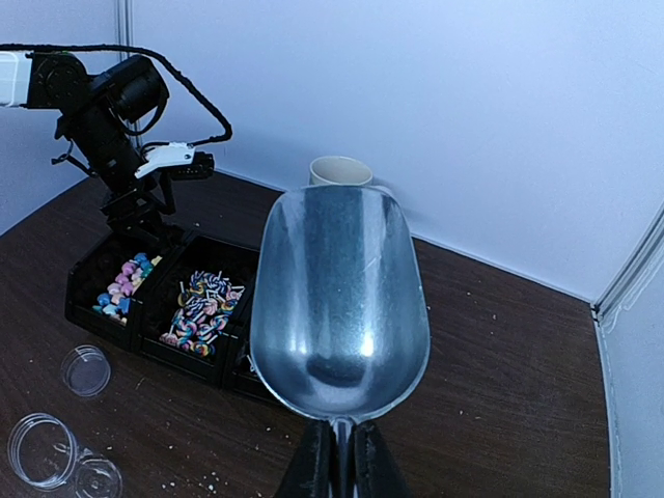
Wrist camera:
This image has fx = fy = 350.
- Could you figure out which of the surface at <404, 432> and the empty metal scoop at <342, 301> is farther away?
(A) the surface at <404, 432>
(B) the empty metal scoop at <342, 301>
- A
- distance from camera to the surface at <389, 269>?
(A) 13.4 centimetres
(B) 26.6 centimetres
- A
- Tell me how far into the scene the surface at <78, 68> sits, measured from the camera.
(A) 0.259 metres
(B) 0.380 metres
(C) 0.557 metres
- A
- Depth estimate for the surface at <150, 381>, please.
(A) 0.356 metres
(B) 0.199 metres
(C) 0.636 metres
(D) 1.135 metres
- A
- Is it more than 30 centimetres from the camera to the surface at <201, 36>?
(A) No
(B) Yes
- B
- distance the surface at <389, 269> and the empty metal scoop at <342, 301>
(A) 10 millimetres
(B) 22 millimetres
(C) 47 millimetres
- B
